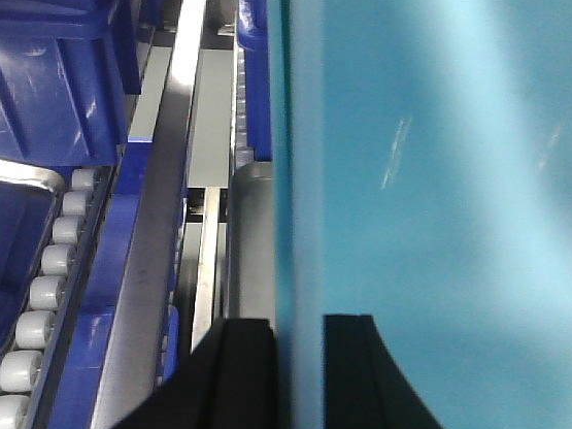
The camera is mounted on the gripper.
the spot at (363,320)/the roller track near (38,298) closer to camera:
The spot at (363,320)
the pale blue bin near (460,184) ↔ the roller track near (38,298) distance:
35 cm
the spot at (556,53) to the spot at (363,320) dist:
17 cm
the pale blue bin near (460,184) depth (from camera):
22 cm
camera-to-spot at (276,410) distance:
9 cm
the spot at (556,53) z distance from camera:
21 cm
